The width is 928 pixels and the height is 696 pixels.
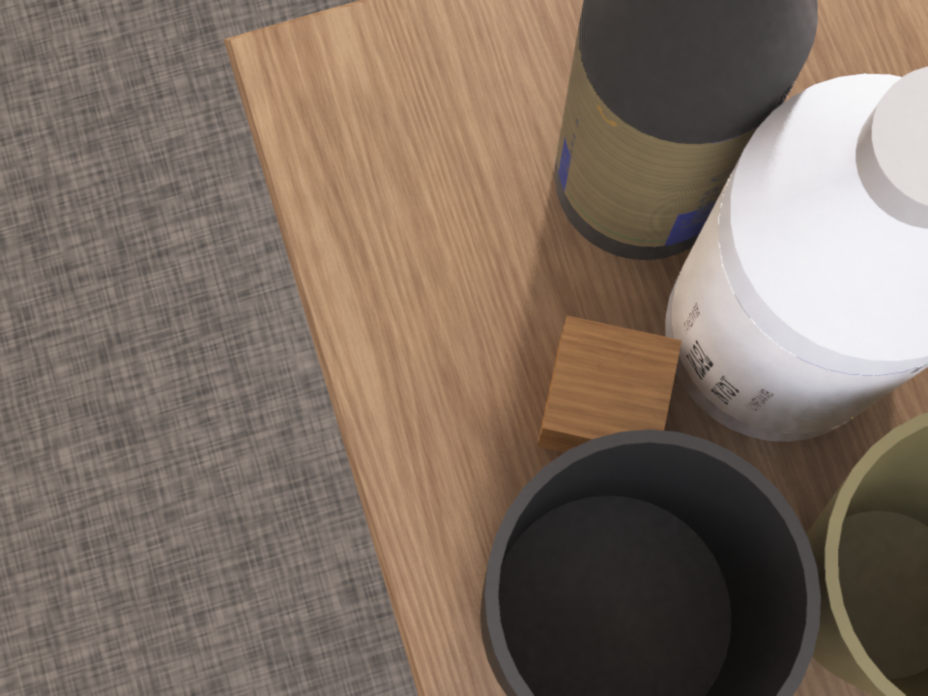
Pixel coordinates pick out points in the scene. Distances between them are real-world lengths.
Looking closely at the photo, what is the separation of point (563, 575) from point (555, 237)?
0.103 metres

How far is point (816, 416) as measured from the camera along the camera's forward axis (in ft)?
1.360

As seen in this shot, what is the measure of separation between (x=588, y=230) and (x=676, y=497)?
0.089 metres

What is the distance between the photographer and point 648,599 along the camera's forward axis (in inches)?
17.47

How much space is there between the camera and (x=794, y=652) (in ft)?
1.142

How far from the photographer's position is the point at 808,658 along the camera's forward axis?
1.122ft

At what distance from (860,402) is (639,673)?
4.05 inches

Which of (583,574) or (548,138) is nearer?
(583,574)

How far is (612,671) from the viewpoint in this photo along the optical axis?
440mm

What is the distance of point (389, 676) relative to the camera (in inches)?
47.53

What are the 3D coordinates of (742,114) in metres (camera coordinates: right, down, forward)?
(0.064, -0.054, 0.355)

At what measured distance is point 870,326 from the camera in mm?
338

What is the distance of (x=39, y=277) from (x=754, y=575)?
0.982m

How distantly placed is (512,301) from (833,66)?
0.127 meters

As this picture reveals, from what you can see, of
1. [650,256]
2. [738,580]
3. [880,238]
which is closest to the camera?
[880,238]

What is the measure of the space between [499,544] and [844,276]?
3.79 inches

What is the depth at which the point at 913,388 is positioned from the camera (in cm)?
46.1

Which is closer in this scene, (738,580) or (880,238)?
(880,238)

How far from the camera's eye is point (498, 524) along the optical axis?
453mm

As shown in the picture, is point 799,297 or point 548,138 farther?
point 548,138

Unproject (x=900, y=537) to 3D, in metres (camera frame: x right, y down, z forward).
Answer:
(0.127, 0.055, 0.448)

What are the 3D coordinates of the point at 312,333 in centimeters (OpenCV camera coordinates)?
(-4.6, -0.4, 46.7)

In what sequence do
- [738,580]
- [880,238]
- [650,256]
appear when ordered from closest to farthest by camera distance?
1. [880,238]
2. [738,580]
3. [650,256]
